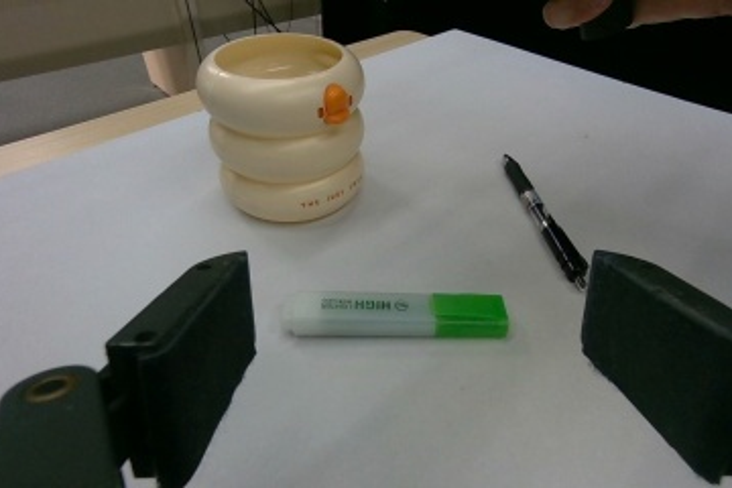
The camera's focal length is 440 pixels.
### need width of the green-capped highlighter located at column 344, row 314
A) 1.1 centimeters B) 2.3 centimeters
B) 2.3 centimeters

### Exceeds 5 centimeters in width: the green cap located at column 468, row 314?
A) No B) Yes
A) No

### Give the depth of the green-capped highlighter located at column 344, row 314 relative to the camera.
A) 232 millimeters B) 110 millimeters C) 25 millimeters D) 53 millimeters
A) 232 millimeters

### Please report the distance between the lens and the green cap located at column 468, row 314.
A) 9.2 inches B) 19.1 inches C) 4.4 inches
A) 9.2 inches

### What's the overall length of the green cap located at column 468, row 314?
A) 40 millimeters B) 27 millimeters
A) 40 millimeters

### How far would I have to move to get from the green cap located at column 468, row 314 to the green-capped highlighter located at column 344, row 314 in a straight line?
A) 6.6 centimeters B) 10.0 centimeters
A) 6.6 centimeters

